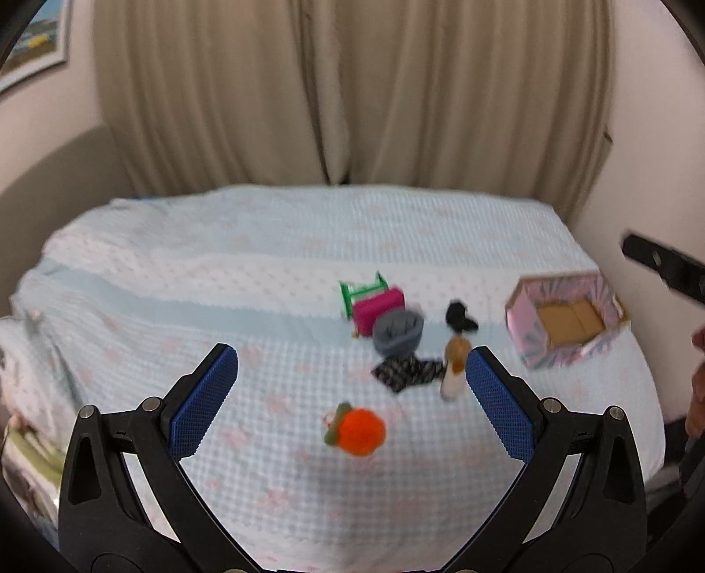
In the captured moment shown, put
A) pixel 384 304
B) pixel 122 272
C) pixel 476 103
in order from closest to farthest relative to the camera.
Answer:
1. pixel 384 304
2. pixel 122 272
3. pixel 476 103

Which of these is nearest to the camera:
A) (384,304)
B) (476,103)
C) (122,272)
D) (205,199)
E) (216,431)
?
(216,431)

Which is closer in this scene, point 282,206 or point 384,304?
point 384,304

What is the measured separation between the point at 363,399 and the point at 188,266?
21.20 inches

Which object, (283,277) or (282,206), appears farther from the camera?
(282,206)

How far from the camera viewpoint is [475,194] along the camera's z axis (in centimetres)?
81.3

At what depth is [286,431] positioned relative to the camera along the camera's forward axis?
14.45 inches

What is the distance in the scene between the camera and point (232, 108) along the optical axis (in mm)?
771

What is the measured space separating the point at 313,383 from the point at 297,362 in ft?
0.168

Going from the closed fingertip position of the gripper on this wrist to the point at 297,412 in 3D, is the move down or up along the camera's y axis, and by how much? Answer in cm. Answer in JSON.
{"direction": "down", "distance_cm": 19.2}

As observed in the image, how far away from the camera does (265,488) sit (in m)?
0.294

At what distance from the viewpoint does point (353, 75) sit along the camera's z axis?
0.730 metres

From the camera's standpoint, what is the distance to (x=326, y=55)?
0.617 meters

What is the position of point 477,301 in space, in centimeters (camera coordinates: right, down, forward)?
(27.9, 6.6, 56.3)

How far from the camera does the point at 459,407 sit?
1.296 feet

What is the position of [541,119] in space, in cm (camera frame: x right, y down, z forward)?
(68.8, -55.7, 69.8)

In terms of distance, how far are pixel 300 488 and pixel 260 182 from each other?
3.244ft

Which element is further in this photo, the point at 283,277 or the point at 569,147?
the point at 569,147

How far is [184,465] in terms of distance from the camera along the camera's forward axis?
0.962ft

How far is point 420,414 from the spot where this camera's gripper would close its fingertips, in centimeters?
34.5

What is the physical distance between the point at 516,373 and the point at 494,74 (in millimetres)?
891

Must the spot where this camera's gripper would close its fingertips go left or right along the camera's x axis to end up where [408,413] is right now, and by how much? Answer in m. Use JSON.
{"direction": "right", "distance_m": 0.091}

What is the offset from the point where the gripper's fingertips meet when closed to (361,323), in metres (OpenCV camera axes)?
(0.015, 0.059, 0.362)

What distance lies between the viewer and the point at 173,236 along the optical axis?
708 mm

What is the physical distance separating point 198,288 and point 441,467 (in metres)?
0.616

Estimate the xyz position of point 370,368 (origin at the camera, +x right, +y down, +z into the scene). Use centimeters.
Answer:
(3.1, 16.8, 45.7)

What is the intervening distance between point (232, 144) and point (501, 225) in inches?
38.80
